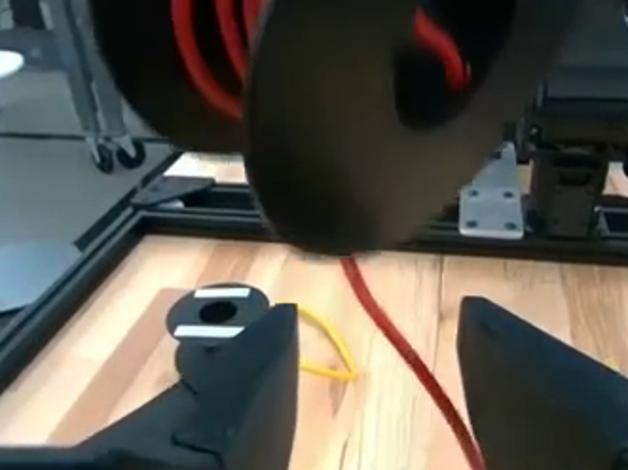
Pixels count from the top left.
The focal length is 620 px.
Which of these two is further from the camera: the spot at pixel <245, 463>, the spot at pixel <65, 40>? spot at pixel <65, 40>
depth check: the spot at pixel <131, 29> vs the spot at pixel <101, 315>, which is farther spot at pixel <101, 315>
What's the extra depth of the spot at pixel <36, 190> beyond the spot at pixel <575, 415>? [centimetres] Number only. 231.1
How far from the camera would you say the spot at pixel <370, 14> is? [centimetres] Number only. 6.5
